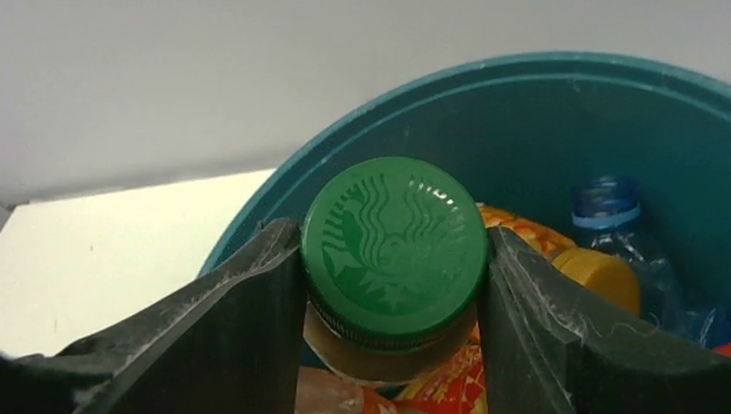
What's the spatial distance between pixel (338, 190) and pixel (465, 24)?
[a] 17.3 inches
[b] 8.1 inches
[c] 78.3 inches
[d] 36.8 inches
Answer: a
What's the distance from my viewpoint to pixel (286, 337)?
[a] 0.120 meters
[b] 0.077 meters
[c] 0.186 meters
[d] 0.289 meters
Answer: a
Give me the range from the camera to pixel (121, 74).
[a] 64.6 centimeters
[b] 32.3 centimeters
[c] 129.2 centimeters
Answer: a
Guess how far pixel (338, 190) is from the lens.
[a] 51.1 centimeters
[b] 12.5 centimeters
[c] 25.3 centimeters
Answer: b
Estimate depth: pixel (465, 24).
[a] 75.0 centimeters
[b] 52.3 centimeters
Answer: b
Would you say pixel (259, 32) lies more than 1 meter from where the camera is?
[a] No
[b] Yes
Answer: a
